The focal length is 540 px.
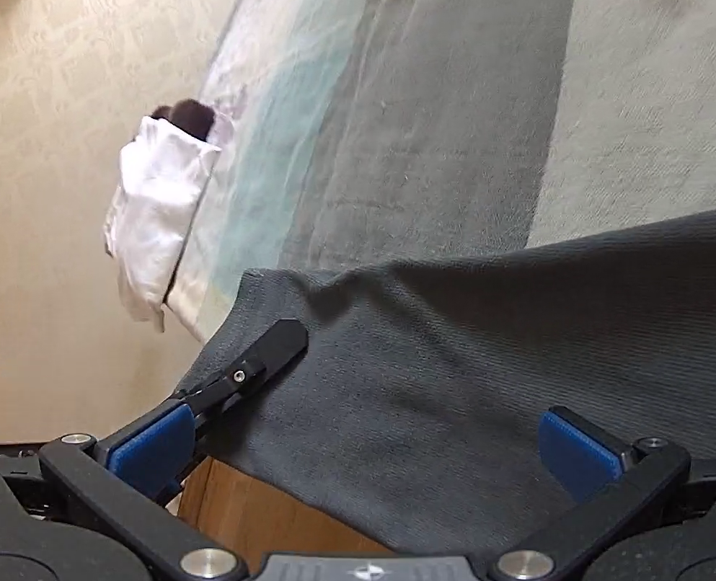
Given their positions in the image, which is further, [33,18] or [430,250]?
[33,18]

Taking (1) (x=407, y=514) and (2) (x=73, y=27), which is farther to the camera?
(2) (x=73, y=27)

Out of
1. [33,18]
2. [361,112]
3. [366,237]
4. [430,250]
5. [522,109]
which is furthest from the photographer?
[33,18]

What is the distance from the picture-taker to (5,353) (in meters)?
1.304

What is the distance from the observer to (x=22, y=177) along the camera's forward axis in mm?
1269

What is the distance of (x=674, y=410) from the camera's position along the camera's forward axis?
129 mm

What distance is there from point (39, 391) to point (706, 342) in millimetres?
1642

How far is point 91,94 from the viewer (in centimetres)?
133.0

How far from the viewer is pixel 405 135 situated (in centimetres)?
29.9

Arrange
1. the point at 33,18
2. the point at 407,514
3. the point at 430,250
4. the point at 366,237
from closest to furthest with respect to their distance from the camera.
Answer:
1. the point at 407,514
2. the point at 430,250
3. the point at 366,237
4. the point at 33,18

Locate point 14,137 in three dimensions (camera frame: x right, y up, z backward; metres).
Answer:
(-0.962, 0.424, -1.238)

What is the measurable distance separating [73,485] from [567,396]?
13.3cm

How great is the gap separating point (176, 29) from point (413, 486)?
1.597 metres

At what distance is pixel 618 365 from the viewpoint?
0.465ft

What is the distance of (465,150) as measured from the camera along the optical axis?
25.0 centimetres

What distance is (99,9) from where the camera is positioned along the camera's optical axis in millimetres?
1288

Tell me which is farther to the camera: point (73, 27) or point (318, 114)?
point (73, 27)

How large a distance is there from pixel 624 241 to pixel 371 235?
17.6 centimetres

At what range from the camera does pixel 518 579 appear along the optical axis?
0.055 meters

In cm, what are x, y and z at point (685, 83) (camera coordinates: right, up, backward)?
(11.5, 7.3, -15.3)

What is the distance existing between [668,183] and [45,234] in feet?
5.039

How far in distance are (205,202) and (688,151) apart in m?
0.605

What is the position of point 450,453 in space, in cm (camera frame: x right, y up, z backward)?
(3.3, -5.8, -18.4)
